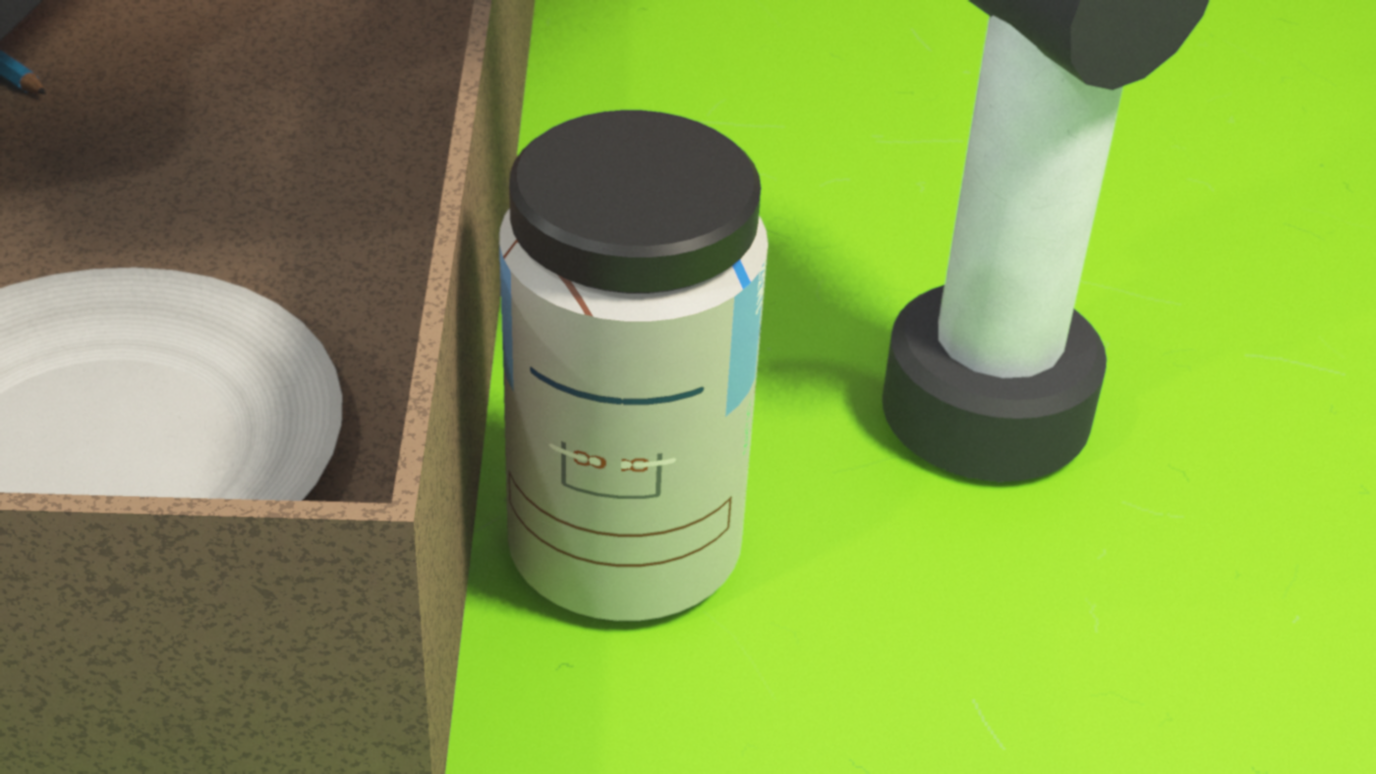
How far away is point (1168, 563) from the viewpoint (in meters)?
0.589

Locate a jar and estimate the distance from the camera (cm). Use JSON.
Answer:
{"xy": [629, 359], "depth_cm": 48.8}

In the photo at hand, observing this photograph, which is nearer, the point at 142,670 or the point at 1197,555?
the point at 142,670

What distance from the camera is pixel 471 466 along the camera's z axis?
1.870 feet

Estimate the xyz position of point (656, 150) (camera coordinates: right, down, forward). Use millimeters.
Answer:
(-8, -62, 502)

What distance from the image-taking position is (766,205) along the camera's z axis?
722 millimetres

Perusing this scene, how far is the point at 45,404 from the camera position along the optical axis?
61.1cm

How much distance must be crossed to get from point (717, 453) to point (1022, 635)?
11.3 centimetres

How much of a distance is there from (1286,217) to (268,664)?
0.450 meters

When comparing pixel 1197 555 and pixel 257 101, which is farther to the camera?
pixel 257 101

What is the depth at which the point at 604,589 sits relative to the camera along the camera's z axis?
54.5cm

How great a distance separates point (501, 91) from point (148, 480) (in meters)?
0.175

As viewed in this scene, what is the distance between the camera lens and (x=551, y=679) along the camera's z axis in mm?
544

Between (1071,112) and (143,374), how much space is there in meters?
0.308

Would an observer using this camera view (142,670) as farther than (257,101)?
No

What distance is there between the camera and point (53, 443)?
0.598 meters

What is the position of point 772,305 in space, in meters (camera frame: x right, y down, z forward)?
(0.030, -0.029, 0.676)

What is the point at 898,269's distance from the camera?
69.5 centimetres
